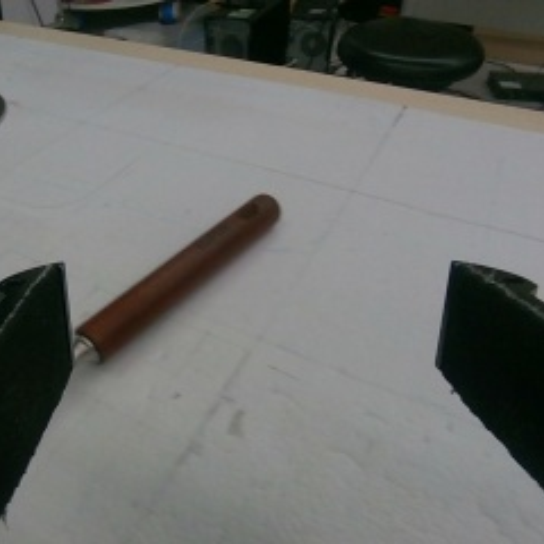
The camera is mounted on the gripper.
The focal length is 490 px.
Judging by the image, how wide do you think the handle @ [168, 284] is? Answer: I'd estimate 1.6 cm.
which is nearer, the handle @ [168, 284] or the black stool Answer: The handle is in front.
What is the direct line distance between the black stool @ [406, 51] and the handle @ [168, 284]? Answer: Roughly 102.8 cm in a straight line.
